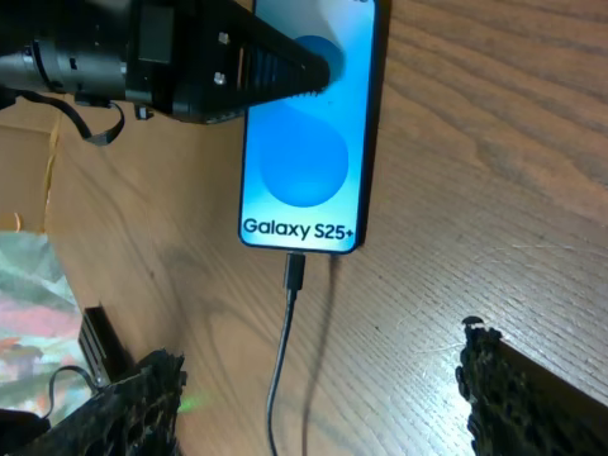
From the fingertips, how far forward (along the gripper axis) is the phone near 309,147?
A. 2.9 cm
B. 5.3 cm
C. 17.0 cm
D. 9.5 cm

C. 17.0 cm

